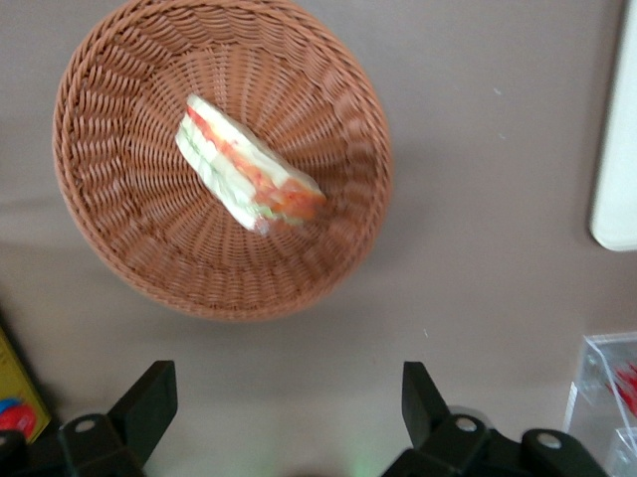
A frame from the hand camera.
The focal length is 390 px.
**What vertical correction in the tool frame aligns the tool tip with the basket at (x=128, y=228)? (Unit: centimetres) Tell me briefly.**
It's 3.0 centimetres up.

**What move do the gripper fingers need, in their own frame, to reach the sandwich? (Unit: centimetres) Use a full sentence.**
Head 4.5 centimetres to the left, 8.6 centimetres up and 14.7 centimetres forward.

**The basket right of the gripper?**
nope

**What forward advance puts the fingertips level with the basket? (Unit: centimetres) Tell me briefly.**
Around 23.1 centimetres to go.

